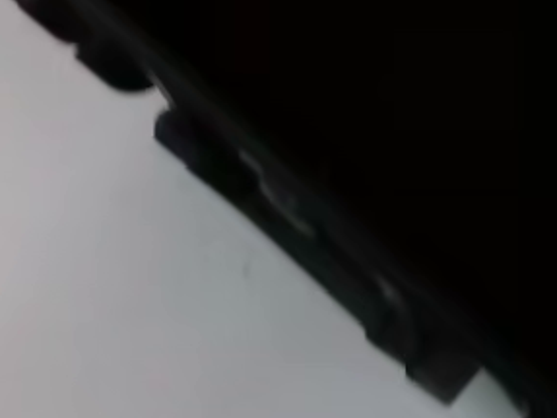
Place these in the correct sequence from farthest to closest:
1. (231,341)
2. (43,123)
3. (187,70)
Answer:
(43,123) → (231,341) → (187,70)

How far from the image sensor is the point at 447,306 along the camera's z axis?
28.0 cm

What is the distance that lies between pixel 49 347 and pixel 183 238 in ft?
0.193

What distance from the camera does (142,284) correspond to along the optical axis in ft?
1.374

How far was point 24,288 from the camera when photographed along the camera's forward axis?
0.436 metres

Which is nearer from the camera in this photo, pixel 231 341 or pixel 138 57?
pixel 138 57

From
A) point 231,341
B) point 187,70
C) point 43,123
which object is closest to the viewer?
point 187,70

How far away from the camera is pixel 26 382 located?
1.387ft

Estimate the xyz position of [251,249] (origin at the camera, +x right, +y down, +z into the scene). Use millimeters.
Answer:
(-9, 14, 409)

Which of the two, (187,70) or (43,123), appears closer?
(187,70)

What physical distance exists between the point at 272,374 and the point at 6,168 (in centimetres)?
13.8

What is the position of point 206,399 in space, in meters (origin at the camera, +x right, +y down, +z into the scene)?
(-0.023, 0.061, 0.395)

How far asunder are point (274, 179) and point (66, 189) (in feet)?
0.485

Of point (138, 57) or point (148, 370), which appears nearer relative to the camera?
point (138, 57)

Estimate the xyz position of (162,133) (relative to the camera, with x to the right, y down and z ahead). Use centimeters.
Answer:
(-3.5, -2.3, 36.2)

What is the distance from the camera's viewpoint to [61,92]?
0.461 m

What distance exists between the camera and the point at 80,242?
0.434 m

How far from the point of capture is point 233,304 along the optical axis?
1.325 feet

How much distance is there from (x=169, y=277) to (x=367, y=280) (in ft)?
0.370

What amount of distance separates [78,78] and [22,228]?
60 mm

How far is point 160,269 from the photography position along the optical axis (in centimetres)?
41.9

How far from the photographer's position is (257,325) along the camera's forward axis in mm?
398

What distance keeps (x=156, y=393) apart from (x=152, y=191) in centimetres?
7.3
